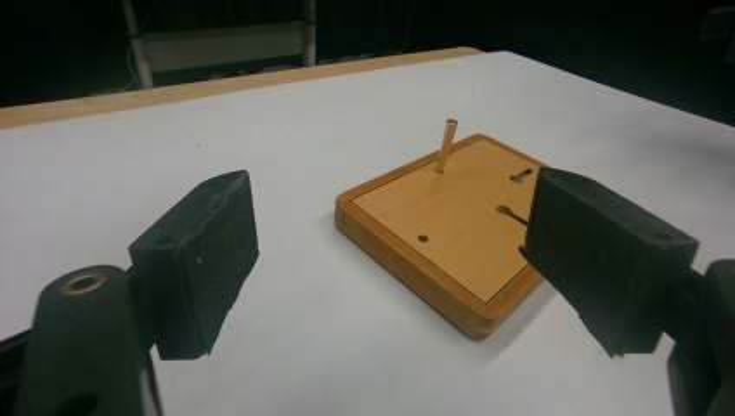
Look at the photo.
Is the spot at pixel (174,370) more than 80 mm from where the picture was taken?
yes
Camera distance of the spot at pixel (609,127)? Measure in mm. No need to be exact. Leave out the unit.
444
Estimate how far from the lens the board near (451,226) is. Measure in mm. No need to be exact. Leave out the unit.
233
